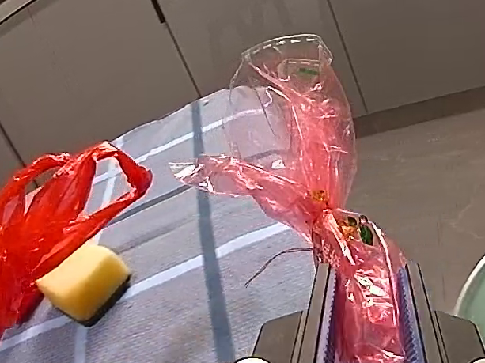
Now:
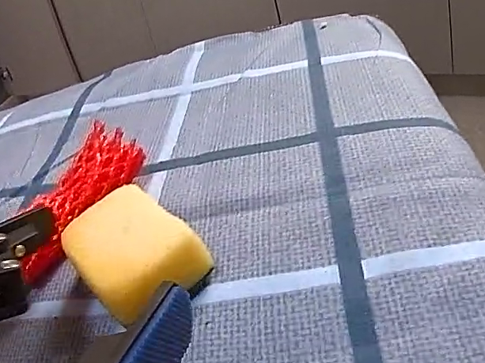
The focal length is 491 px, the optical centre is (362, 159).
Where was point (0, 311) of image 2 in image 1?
moved
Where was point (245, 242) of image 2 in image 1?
[151, 256]
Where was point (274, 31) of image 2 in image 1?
[171, 116]
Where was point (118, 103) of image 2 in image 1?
hidden
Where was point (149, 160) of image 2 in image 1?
hidden
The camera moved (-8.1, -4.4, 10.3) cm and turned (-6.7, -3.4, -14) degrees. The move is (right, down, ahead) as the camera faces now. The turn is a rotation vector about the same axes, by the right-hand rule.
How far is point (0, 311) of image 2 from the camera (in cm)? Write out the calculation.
Same point in image 1: it moved, so can't triangulate
Depth by eye ≈ 13.4 cm
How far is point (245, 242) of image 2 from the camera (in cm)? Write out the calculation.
Same point in image 1: (151, 256)
Lens distortion: too large to triangulate
Depth by eye ≈ 22.7 cm
